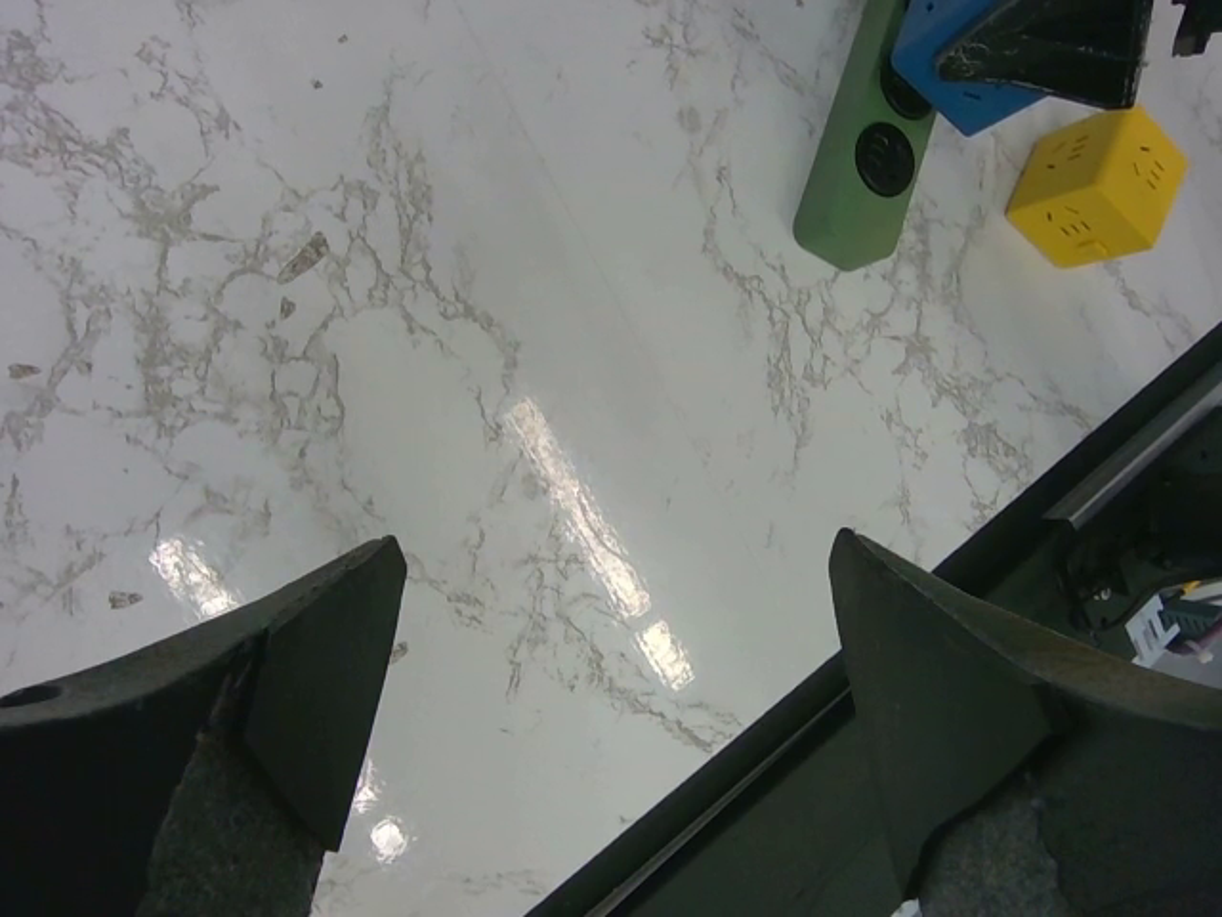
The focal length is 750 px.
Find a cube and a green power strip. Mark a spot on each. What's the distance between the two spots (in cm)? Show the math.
Cube: pixel (1093, 199), depth ≈ 40.3 cm
Green power strip: pixel (875, 134), depth ≈ 37.2 cm
Difference across the image ≈ 13.1 cm
Depth difference = 40.3 - 37.2 = 3.1 cm
Distance = √(difference across the image² + depth difference²) = √(13.1² + 3.1²) = 13.5 cm
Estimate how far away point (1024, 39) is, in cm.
29.4
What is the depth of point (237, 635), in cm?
9.3
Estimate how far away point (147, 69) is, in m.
0.280
